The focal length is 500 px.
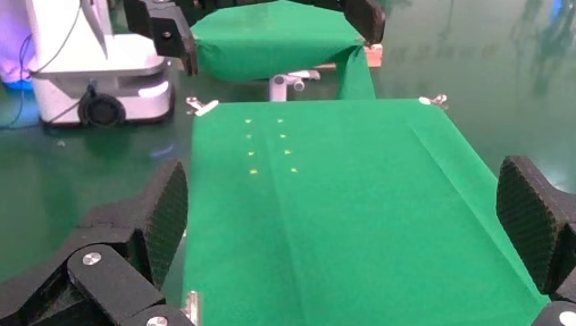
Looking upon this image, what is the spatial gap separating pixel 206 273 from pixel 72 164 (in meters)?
1.10

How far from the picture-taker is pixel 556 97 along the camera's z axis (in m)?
2.05

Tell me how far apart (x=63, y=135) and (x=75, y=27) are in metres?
0.38

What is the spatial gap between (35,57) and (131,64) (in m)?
0.31

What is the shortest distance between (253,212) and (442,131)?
0.45 metres

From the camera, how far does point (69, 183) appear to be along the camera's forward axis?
1.54 m

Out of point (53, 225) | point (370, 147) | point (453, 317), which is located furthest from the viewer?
point (53, 225)

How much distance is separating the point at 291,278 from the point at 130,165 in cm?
106.0

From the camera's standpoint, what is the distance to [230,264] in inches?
28.11

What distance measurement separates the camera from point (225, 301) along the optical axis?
661mm

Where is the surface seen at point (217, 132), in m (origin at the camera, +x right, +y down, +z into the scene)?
(-0.141, -0.063, 1.008)

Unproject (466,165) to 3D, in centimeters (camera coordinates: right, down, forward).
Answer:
(33.2, 0.4, 90.6)

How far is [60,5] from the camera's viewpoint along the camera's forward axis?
1.65m

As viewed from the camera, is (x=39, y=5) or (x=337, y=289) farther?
(x=39, y=5)

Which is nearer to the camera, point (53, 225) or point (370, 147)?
point (370, 147)

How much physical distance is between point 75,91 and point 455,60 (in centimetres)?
169.6

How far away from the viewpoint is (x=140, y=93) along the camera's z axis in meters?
1.78

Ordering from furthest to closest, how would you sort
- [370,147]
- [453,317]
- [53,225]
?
[53,225], [370,147], [453,317]

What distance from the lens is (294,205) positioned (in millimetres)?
822

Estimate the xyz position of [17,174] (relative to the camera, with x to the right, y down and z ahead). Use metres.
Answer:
(-0.841, 0.034, 1.582)

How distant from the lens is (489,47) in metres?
2.50

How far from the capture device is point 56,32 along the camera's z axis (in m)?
1.68

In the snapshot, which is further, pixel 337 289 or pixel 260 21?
pixel 260 21
